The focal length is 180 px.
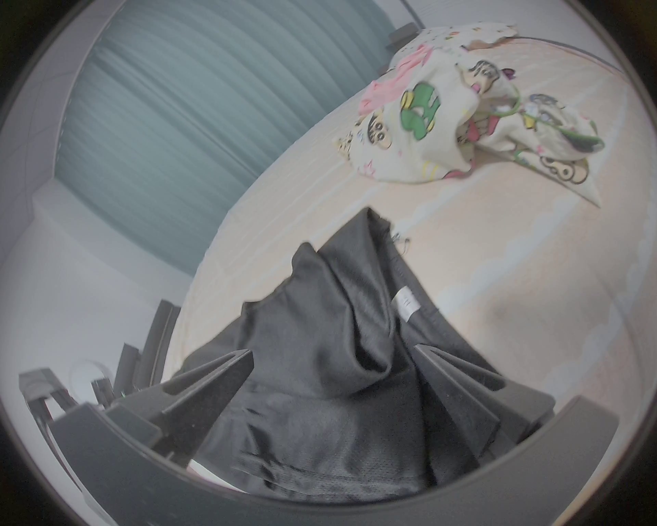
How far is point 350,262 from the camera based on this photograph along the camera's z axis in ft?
0.46

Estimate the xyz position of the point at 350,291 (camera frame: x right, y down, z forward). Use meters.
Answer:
(0.017, 0.021, 0.130)

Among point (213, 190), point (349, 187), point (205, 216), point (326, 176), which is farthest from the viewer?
point (205, 216)

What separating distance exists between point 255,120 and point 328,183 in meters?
1.38

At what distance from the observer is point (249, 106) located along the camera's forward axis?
1005 mm

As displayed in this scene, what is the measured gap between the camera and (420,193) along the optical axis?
6.10 inches

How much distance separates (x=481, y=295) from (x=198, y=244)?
2371 mm

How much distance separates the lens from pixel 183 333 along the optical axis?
18.24 inches

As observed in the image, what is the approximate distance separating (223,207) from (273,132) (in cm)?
85.7

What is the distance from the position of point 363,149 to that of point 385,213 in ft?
0.33

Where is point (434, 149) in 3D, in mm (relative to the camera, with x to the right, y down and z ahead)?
(89, -94, 118)

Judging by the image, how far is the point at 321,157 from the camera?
408 millimetres

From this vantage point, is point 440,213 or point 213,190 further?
point 213,190

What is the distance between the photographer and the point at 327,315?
0.14 metres

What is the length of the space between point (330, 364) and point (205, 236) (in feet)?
7.15

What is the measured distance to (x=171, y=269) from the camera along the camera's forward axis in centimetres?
187.4

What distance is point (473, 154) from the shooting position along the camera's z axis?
0.12 meters

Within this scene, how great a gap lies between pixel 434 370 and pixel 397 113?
190 millimetres

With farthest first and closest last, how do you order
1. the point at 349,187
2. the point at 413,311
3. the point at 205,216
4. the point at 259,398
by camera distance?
the point at 205,216 > the point at 349,187 > the point at 259,398 > the point at 413,311

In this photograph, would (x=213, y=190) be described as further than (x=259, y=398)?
Yes

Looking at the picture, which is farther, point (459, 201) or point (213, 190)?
point (213, 190)

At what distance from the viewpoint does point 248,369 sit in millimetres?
82

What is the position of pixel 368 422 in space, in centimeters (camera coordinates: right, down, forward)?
(2.3, 8.8, 7.6)
